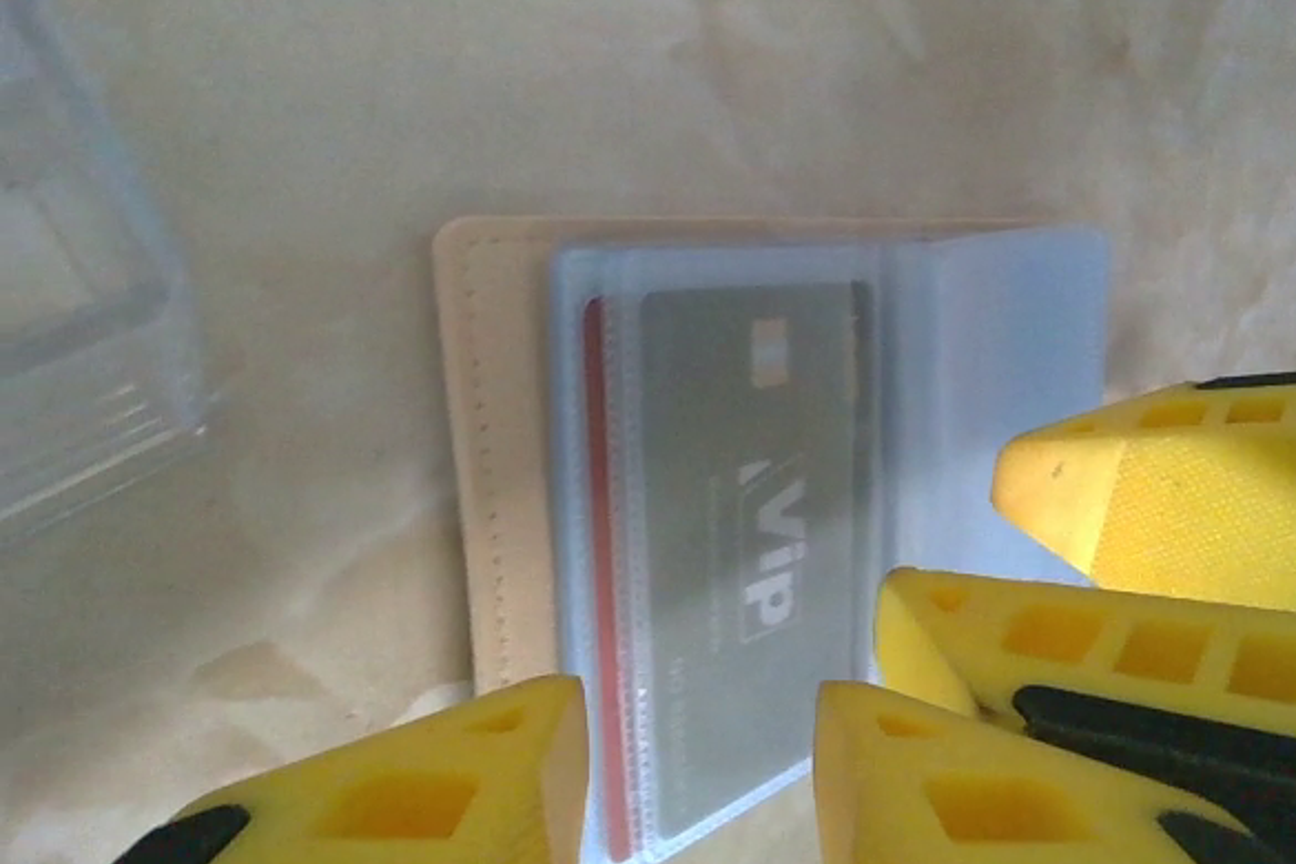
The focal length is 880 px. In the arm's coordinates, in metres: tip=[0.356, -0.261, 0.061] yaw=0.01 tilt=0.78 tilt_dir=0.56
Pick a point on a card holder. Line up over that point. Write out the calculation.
Card holder: pixel (499, 441)
Where the gripper would land: (507, 620)
Error right in the picture ≈ -0.002 m
Error up in the picture ≈ 0.026 m
Picture right, in the arm's axes = (cos(yaw), sin(yaw)) = (cos(0.01), sin(0.01)) = (1.000, 0.010)
Picture up, in the arm's axes = (-sin(yaw), cos(yaw)) = (-0.010, 1.000)
Move = error right * picture right + error up * picture up = -0.002 * (1.000, 0.010) + 0.026 * (-0.010, 1.000) = (-0.002, 0.026) m
Target = tip + move = (0.356, -0.261) + (-0.002, 0.026) = (0.354, -0.235) m
Length of the move = sqrt((-0.002)^2 + 0.026^2) = 0.026 m
Lined up to begin with (within 0.02 m)? 0.026 >= 0.02, so no
